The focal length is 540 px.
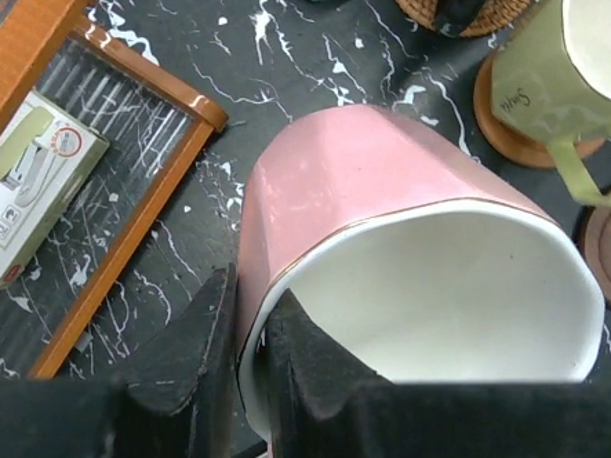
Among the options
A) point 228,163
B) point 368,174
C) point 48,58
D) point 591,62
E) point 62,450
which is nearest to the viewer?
point 62,450

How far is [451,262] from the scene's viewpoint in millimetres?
165

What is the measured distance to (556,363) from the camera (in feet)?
0.45

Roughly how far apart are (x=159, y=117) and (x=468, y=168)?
261 millimetres

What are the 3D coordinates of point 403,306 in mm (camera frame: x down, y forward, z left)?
(24, 172, -30)

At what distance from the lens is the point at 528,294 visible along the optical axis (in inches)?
5.64

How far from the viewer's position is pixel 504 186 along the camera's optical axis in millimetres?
122

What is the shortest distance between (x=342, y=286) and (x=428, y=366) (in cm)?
3.4

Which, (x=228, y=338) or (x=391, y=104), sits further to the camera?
(x=391, y=104)

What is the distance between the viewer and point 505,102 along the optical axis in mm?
311

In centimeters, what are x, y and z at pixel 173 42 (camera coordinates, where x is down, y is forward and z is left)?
(-12.4, 34.8, 8.7)

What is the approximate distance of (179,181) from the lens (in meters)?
0.32

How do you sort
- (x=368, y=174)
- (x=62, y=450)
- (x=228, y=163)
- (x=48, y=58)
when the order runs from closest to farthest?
1. (x=62, y=450)
2. (x=368, y=174)
3. (x=48, y=58)
4. (x=228, y=163)

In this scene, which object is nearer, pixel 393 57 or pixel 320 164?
pixel 320 164

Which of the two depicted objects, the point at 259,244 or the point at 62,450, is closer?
the point at 62,450

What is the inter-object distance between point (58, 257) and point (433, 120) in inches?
10.20

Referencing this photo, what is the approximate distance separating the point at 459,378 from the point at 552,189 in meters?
0.23

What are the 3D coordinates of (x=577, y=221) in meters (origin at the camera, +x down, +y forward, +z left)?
(-0.005, 0.358, -0.172)

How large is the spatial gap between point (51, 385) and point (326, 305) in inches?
5.39

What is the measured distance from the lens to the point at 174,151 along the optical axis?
32.5cm

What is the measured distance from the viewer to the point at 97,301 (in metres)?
0.31

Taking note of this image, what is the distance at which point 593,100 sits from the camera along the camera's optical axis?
9.57 inches

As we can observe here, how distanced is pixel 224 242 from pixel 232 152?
5.8 centimetres
